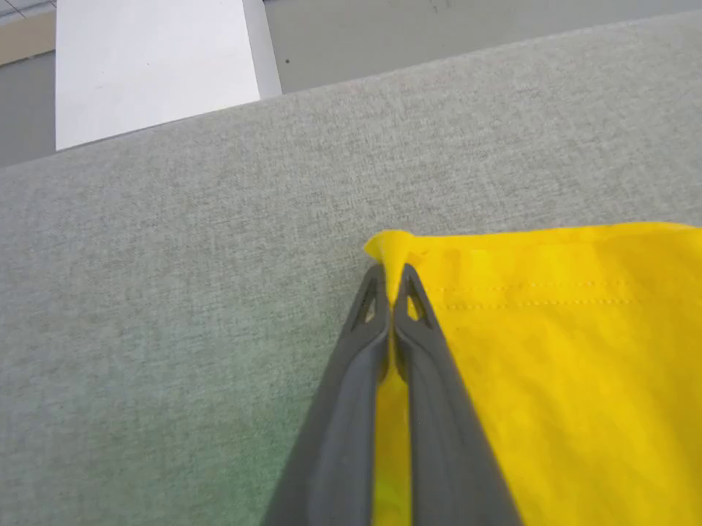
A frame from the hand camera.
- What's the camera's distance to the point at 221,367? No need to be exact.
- 11 cm
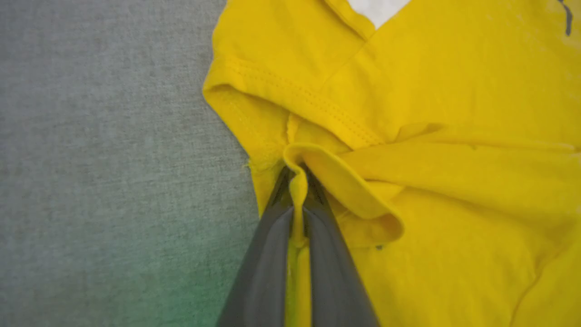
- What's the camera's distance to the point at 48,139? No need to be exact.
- 8 cm
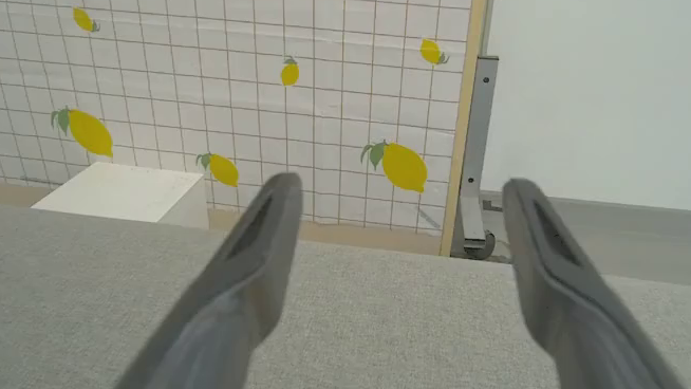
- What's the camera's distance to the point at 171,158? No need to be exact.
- 100 cm
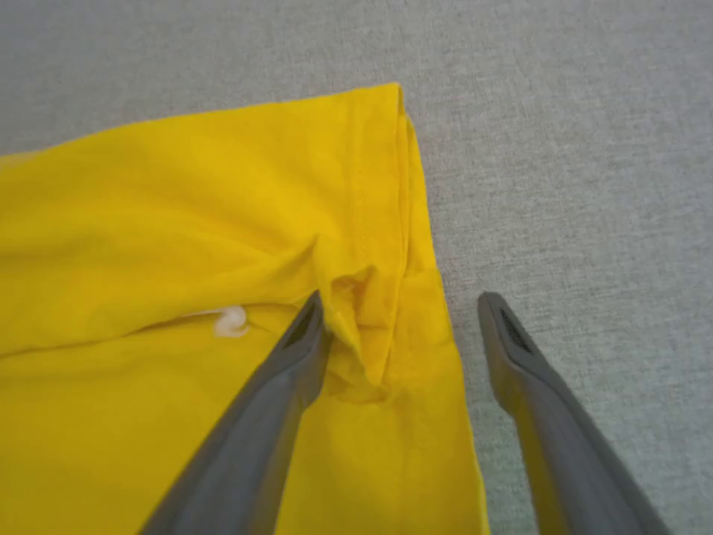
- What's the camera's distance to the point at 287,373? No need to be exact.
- 8 cm
